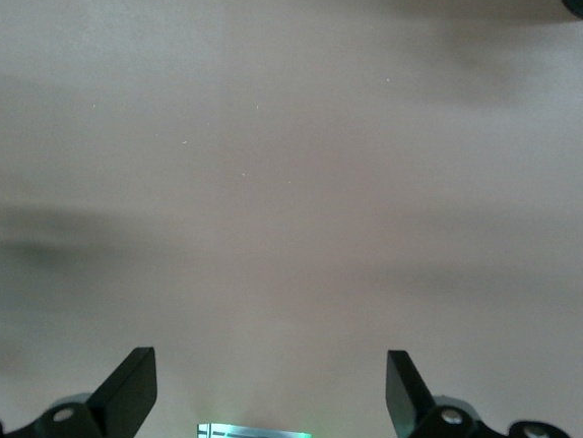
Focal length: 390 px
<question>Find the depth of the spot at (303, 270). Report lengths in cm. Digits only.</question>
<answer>58.2</answer>
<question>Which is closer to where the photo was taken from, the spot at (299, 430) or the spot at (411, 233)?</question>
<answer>spot at (411, 233)</answer>
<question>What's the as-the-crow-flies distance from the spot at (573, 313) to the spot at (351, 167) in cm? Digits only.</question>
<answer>40.2</answer>
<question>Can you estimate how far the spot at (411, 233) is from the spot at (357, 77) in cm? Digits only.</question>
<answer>22.6</answer>
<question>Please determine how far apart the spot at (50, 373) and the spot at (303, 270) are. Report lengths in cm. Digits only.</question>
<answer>46.4</answer>
